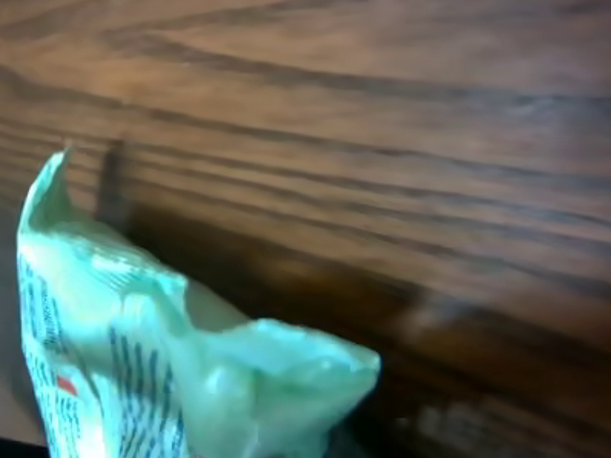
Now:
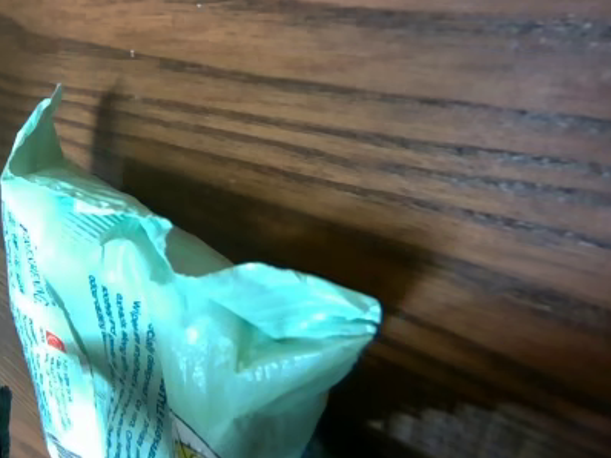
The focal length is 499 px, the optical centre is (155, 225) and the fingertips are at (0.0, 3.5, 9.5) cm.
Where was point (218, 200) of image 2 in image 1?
[215, 238]
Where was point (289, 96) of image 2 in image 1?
[268, 144]
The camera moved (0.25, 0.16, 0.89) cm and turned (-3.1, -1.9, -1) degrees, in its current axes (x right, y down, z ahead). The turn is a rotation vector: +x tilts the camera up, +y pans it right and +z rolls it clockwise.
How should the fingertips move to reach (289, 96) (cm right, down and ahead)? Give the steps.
In image 1: (268, 144)
Lens distortion: small
With the camera's turn undone = (268, 144) rotated by (3.1, 1.9, 1) degrees = (288, 117)
Disparity in y = 117 - 96 = 21 px
Pixels from centre = 117 - 225 = -108 px
Depth = (focal length · move down - pixels from centre · move ahead) / disparity = (499 · 0.16 - (-108) · 0.89) / 21 = (79.84 - (-96.12)) / 21 = 175.96 / 21 = 8.4 cm
Right of the camera = (x - centre x) · depth / focal length = (289 - 155) · 8.4 / 499 = 2.3 cm
Down from the camera = (y - centre y) · depth / focal length = (96 - 225) · 8.4 / 499 = -2.2 cm
Offset = (right, down, depth) - fingertips = (2.3, -2.2, 8.4) - (0.0, 3.5, 9.5) = (2.3, -5.7, -1.1) cm
Would closing now pinch that exact spot? no
